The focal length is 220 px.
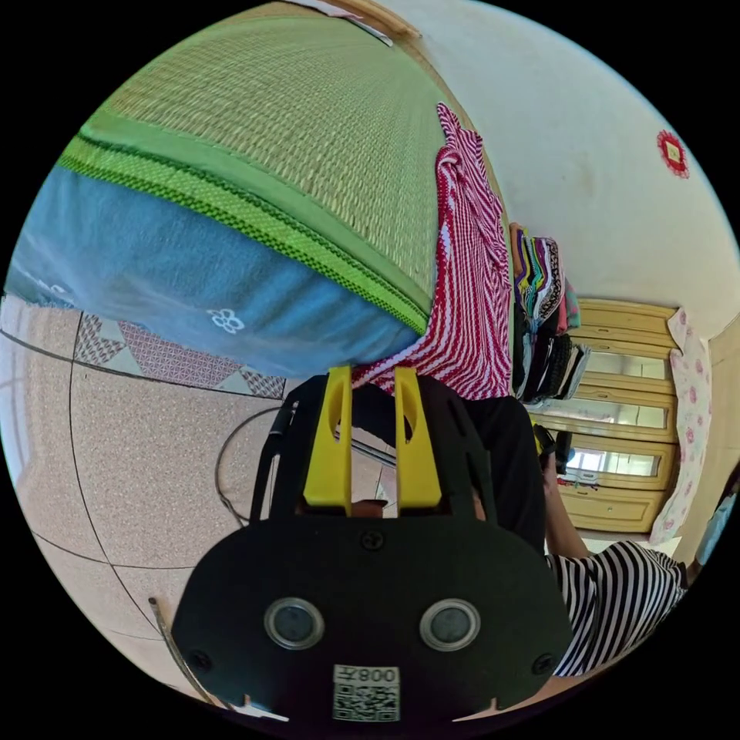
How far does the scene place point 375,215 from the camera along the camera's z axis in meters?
0.114

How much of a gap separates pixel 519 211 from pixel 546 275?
430 mm

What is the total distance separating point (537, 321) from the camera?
1.203 metres

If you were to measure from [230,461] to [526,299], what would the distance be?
1.591 m

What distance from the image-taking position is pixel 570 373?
1137 mm

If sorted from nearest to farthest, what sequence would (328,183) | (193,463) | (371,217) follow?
(328,183), (371,217), (193,463)

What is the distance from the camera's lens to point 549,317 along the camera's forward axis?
120.6 cm

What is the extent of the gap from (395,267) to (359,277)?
0.035m

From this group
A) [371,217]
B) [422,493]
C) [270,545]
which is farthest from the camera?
[371,217]

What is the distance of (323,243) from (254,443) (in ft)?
2.330

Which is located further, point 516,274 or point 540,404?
point 540,404

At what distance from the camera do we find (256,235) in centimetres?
6.9

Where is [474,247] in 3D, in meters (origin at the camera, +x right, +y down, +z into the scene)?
(0.166, -0.216, 0.305)

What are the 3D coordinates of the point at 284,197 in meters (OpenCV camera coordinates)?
(-0.038, -0.074, 0.068)

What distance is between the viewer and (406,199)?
0.470ft

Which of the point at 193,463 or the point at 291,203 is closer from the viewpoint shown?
the point at 291,203

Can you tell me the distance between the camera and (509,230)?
99.8 cm

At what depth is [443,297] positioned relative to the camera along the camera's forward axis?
0.182m

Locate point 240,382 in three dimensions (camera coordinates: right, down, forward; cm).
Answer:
(-40.6, 2.0, 58.0)

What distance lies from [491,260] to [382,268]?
0.460m

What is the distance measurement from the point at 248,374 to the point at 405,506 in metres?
0.672

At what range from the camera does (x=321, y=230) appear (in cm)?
8.5

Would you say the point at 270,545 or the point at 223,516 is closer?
the point at 270,545
